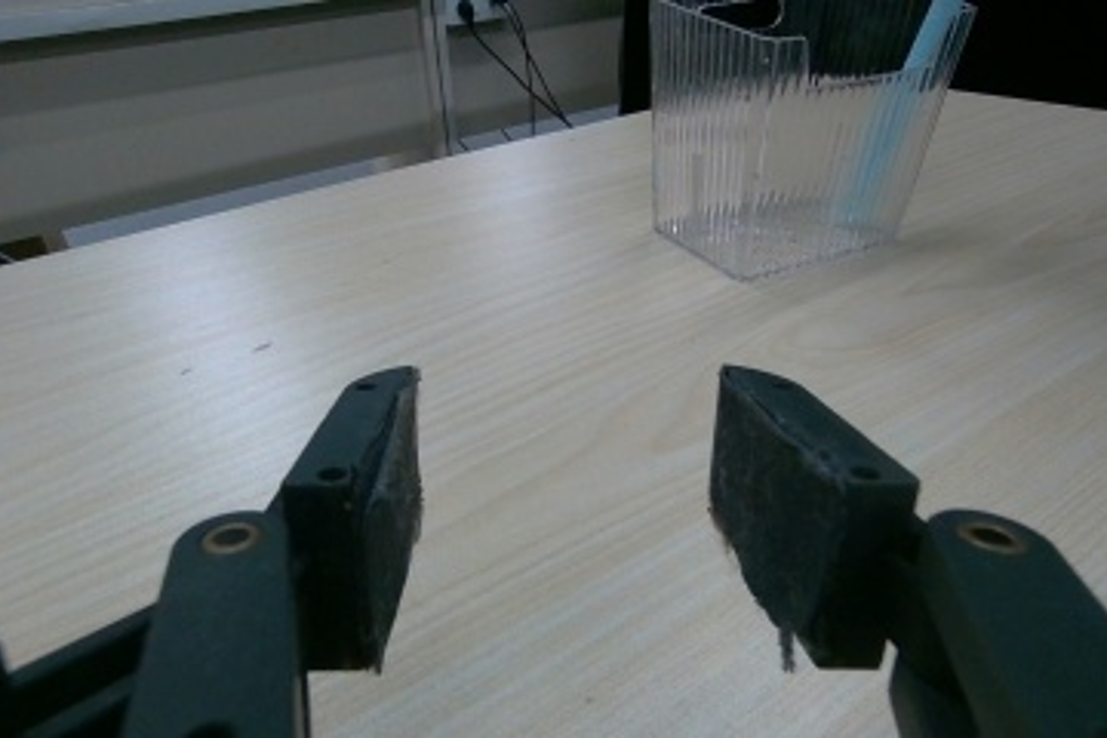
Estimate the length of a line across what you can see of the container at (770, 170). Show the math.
Real size ≈ 12.3 cm
Opposite edges: (653, 139), (930, 139)
Size in pixels = 930 - 653 = 277 px
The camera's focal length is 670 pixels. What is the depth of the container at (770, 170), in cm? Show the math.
Depth = focal length × real size / size in pixels = 670 × 12.3 / 277 = 29.8 cm
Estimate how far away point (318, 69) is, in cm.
139.0
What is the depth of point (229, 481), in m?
0.221
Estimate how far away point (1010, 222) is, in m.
0.349
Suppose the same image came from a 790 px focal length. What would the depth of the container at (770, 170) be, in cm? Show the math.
Depth = focal length × real size / size in pixels = 790 × 12.3 / 277 = 35.1 cm
